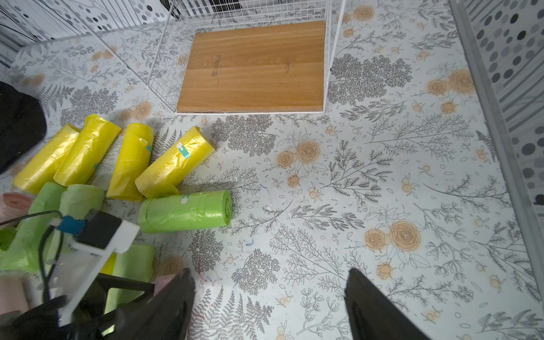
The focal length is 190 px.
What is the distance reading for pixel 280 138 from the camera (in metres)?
0.344

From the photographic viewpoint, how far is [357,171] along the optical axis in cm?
30.6

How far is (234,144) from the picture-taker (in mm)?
356

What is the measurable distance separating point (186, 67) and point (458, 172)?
522 mm

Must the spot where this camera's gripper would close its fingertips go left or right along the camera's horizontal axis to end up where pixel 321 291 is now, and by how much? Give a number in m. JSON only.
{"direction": "right", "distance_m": 0.073}

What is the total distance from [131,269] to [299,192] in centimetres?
27.7

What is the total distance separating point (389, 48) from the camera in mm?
356

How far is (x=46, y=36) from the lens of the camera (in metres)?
0.575

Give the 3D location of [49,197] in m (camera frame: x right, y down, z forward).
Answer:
(-0.396, 0.046, 0.343)

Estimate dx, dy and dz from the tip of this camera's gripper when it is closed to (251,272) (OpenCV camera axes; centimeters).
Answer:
(-2.7, 9.6, 19.6)

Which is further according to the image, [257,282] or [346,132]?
[346,132]

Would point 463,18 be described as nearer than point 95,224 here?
No

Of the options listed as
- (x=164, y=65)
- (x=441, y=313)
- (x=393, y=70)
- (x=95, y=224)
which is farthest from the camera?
(x=164, y=65)

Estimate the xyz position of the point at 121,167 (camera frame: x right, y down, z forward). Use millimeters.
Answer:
(-257, -5, 331)

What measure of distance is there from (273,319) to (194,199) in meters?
0.198

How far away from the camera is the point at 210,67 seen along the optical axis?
40.2 centimetres

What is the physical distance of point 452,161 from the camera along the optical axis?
28.6 cm

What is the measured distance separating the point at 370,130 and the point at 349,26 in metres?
0.219

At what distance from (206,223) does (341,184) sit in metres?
0.217

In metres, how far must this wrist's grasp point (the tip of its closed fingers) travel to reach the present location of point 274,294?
0.218

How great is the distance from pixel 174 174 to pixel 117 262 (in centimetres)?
14.6

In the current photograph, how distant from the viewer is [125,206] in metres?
0.360

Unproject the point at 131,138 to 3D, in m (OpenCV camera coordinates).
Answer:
(-0.250, -0.053, 0.345)

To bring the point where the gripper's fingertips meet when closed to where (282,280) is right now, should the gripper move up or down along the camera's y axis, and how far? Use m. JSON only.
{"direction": "down", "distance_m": 0.101}

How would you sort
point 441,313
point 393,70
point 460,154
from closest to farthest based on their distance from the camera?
point 441,313 → point 460,154 → point 393,70

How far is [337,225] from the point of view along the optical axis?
0.289 metres

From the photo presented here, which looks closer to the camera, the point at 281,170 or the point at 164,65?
the point at 281,170
